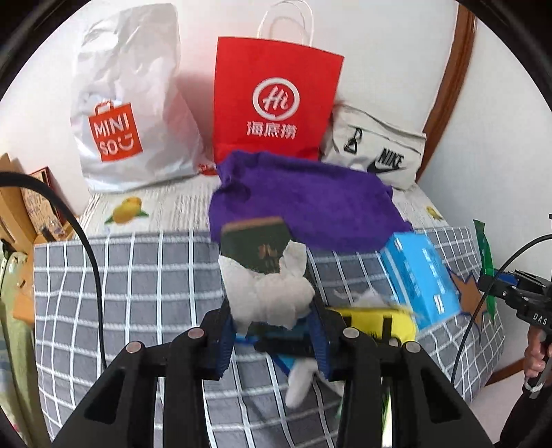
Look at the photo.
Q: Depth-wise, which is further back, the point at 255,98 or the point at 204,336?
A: point at 255,98
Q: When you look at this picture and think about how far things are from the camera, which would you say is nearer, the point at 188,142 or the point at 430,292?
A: point at 430,292
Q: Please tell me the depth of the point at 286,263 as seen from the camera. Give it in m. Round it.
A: 0.13
